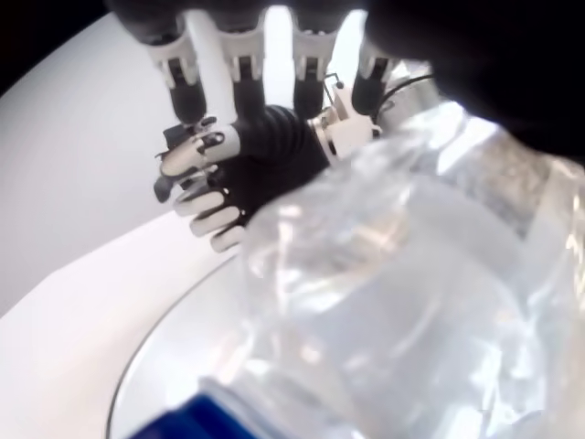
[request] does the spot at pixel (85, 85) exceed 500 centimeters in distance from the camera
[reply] No.
